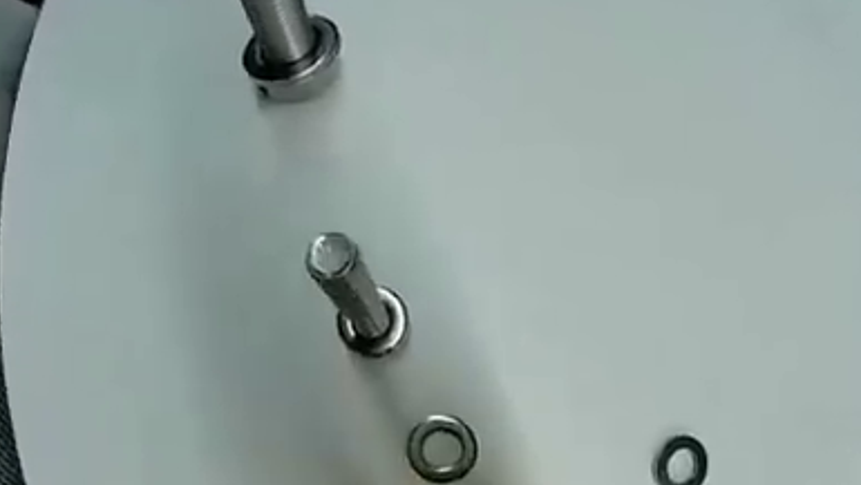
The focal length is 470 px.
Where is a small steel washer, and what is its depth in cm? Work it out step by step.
Position in the image: (439, 425)
Edge pixels: (408, 450), (477, 450)
Apparent span = 477 - 408 = 69 px
Real span ~ 2.0 cm
Distance from the camera = focal length * real span / apparent span = 470 * 2.0 / 69 = 13.6 cm
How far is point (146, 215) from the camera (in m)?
0.153
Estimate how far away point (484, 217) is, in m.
0.149
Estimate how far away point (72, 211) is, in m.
0.156
